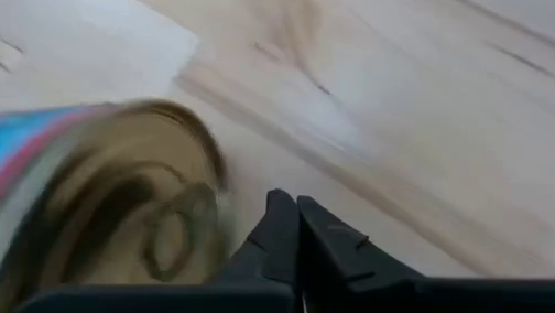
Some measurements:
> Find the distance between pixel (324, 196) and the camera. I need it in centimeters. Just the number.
12.1
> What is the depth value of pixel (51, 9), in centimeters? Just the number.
14.7
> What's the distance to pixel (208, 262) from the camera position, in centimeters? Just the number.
11.8
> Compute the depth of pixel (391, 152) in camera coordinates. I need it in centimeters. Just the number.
11.7
